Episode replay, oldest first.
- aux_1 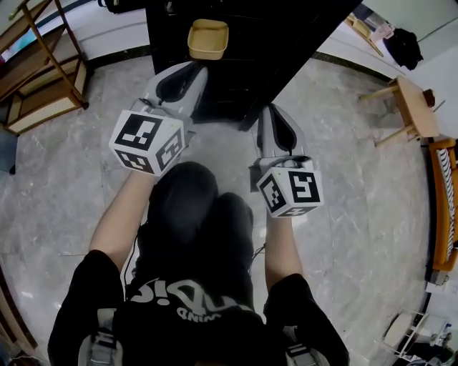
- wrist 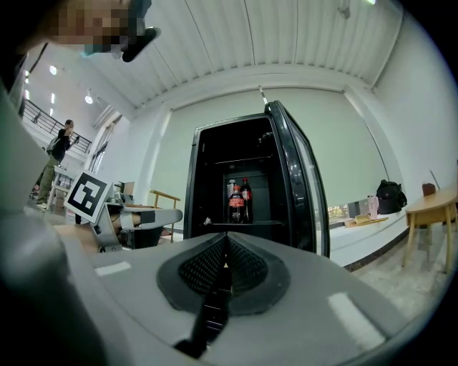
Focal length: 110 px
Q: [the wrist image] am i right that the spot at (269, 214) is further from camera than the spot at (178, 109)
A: No.
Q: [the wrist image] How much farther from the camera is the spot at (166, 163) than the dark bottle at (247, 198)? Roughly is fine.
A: 886 mm.
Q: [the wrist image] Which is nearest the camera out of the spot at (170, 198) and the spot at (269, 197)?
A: The spot at (269, 197).
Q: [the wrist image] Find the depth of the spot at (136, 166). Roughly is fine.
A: 1339 mm.
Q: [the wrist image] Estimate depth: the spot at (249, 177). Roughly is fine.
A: 679 mm.
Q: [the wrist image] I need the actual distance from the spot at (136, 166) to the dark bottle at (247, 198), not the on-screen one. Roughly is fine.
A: 1679 mm.
